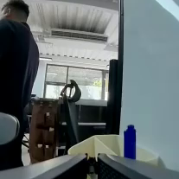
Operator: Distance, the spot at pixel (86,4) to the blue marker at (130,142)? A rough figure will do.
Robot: around 242 centimeters
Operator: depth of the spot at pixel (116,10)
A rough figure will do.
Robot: around 211 centimeters
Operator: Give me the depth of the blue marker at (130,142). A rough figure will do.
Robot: around 13 centimeters
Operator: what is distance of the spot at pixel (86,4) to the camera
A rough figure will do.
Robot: around 202 centimeters
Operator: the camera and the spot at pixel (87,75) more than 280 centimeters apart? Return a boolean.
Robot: true
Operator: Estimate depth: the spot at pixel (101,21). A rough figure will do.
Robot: around 279 centimeters
